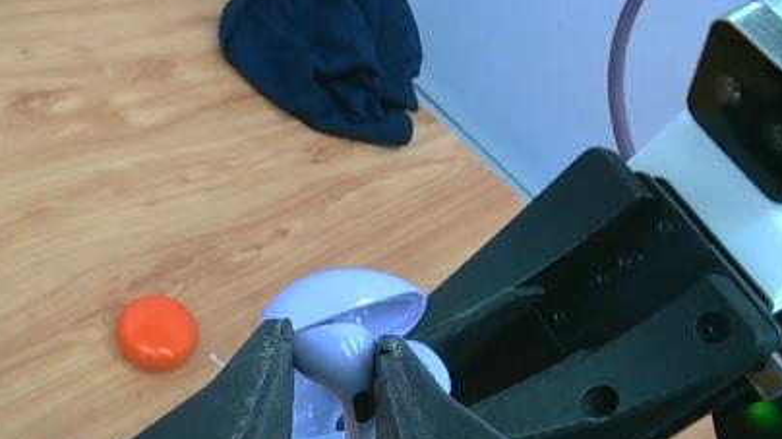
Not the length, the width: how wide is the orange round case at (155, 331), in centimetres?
4.8
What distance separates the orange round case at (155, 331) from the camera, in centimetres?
45.3
